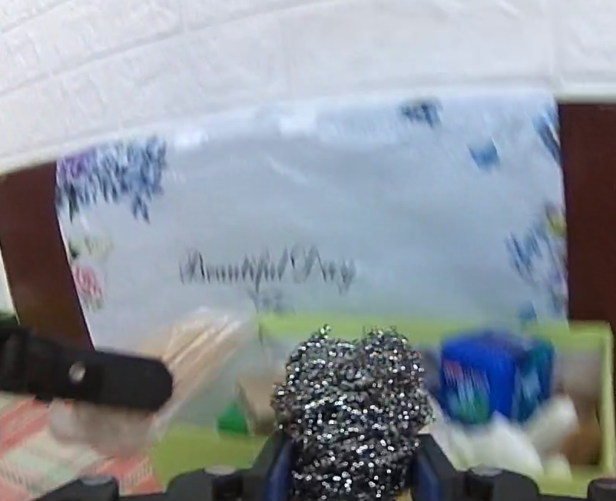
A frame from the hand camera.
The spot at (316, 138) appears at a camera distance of 416 millimetres.
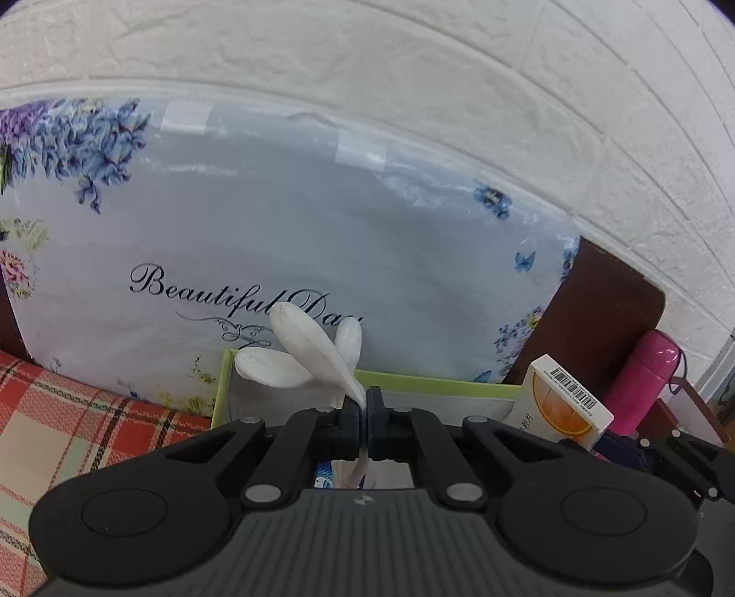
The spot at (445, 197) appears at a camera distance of 201 millimetres.
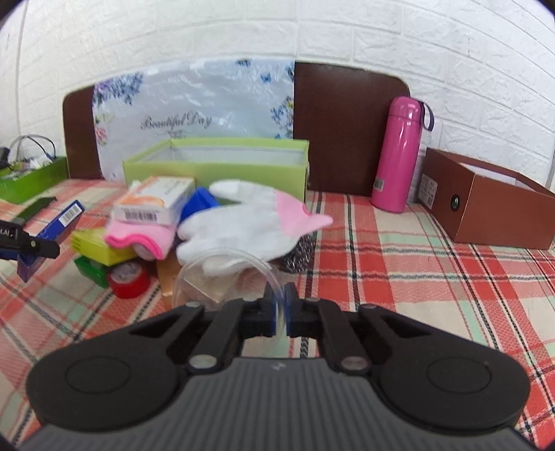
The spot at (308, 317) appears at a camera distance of 95 millimetres.
